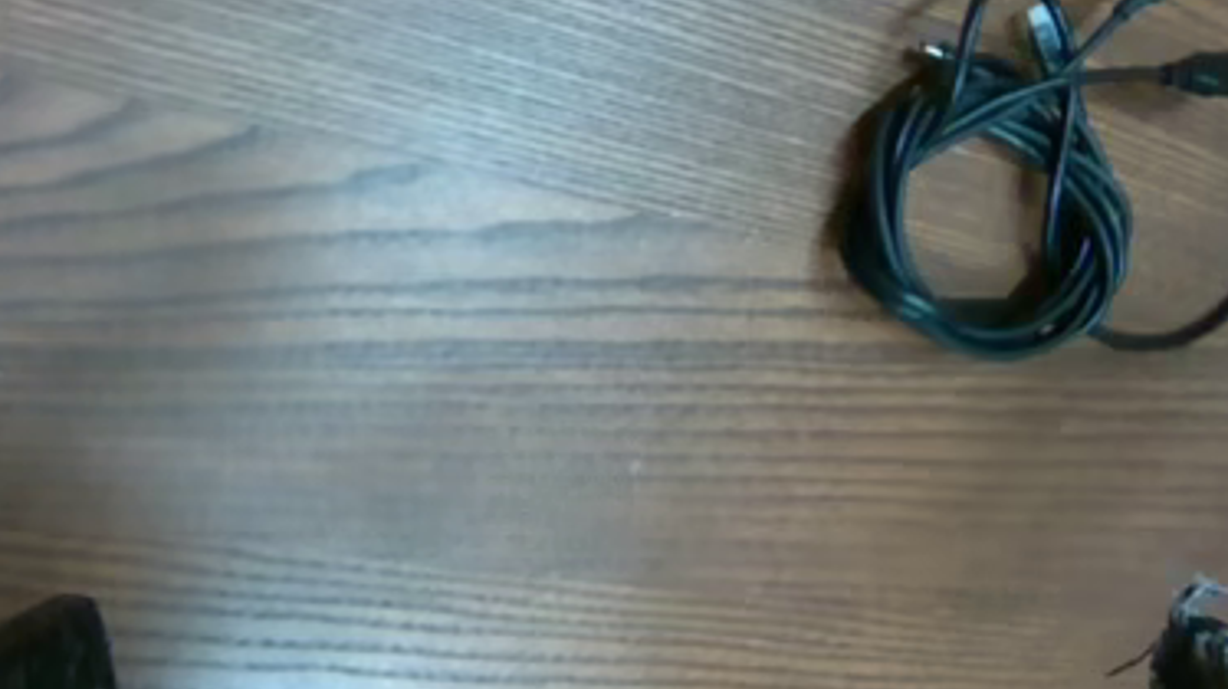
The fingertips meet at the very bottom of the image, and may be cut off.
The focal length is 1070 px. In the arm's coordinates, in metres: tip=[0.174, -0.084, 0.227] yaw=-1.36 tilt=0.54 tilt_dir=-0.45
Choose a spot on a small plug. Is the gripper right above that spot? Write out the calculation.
Small plug: at (1213, 73)
Going straight down, the gripper lands at: (367, 364)
Gap right in the image ~ 0.284 m
Gap up in the image ~ 0.098 m
Image right, in the arm's axes = (cos(yaw), sin(yaw)) = (cos(-1.36), sin(-1.36)) = (0.209, -0.978)
Image up, in the arm's axes = (-sin(yaw), cos(yaw)) = (0.978, 0.209)
Move = gap right * image right + gap up * image up = 0.284 * (0.209, -0.978) + 0.098 * (0.978, 0.209) = (0.155, -0.257) m
Target = tip + move = (0.174, -0.084) + (0.155, -0.257) = (0.329, -0.341) m
Distance to move = sqrt(0.155**2 + (-0.257)**2) = 0.300 m
Lined up (within 0.02 m)? 0.300 >= 0.02, so no
